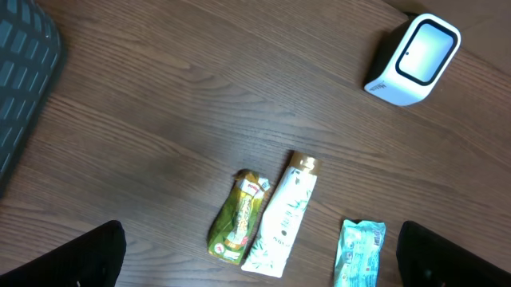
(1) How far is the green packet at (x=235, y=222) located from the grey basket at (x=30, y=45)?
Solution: 33.1 cm
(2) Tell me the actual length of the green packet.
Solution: 13.6 cm
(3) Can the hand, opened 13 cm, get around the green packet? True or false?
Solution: True
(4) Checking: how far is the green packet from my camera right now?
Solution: 38.3 cm
